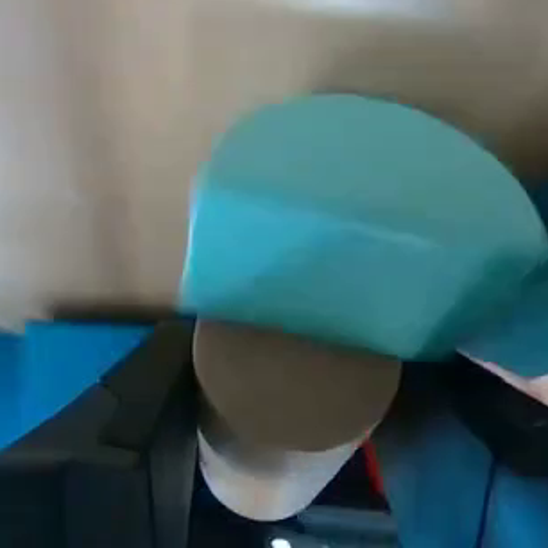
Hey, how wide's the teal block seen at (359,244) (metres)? 0.038 m
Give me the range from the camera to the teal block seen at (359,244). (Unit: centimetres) 6.3 cm
